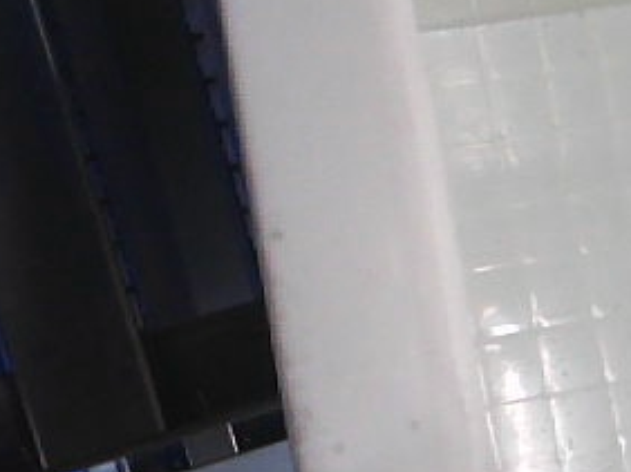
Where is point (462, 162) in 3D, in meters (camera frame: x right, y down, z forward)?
(0.043, -0.022, 0.322)

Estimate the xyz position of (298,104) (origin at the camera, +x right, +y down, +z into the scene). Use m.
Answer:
(-0.001, -0.011, 0.093)

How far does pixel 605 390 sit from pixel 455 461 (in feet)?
0.723

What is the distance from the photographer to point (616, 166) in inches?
11.88

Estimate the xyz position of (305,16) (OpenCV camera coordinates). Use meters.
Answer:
(-0.001, -0.019, 0.095)

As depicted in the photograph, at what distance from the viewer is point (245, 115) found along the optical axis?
94mm

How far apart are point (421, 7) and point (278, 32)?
0.704 feet

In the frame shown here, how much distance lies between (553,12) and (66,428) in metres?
0.185

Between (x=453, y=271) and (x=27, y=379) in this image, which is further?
(x=27, y=379)

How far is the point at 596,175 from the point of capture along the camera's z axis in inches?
11.95

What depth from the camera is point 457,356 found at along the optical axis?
88 mm

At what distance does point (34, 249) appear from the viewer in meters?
0.330

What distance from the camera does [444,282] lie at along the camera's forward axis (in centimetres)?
9.0

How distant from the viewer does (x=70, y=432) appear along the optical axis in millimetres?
329

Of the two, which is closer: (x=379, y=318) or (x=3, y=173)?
(x=379, y=318)

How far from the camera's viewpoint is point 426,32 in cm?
32.4

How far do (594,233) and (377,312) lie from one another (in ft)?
0.735

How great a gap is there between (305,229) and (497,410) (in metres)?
0.232

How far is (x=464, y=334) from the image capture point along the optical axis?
9.0 cm

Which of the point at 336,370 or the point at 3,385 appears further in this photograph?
the point at 3,385
